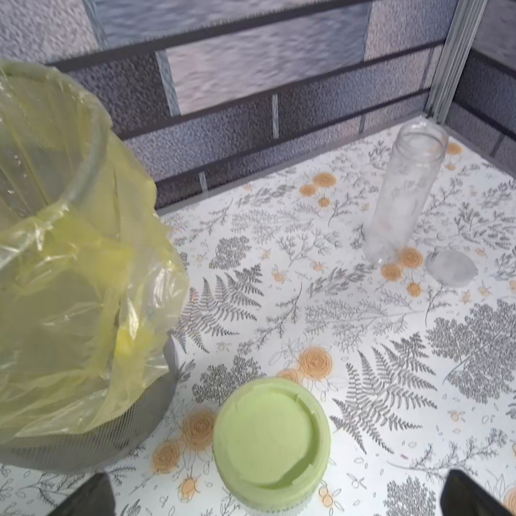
What distance separates the bin from the camera?
A: 0.306 metres
B: 0.159 metres

A

In the real world, how wide is the lime-lidded jar?
A: 0.151 metres
B: 0.565 metres
C: 0.078 metres
D: 0.292 metres

C

